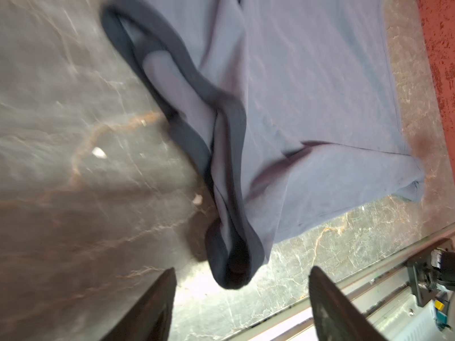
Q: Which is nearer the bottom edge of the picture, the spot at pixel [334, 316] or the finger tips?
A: the spot at pixel [334, 316]
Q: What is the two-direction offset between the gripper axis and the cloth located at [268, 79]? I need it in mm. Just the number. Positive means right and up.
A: [+34, +74]
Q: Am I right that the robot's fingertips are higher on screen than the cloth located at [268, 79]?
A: no
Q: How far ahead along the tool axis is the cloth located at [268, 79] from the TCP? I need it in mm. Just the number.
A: 188
